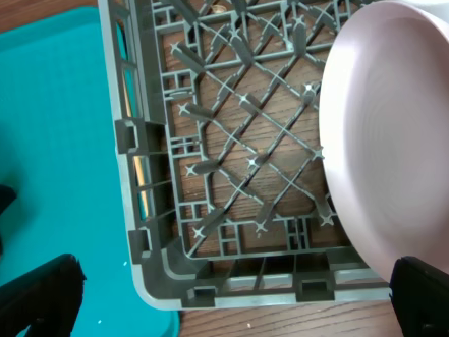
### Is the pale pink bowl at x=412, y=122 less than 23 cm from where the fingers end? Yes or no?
Yes

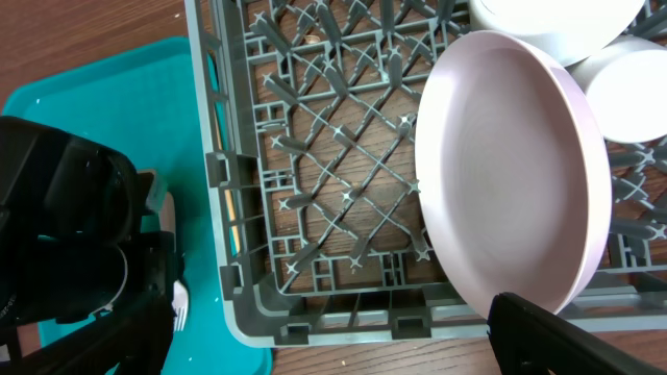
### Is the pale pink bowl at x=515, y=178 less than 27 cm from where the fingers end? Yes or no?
Yes

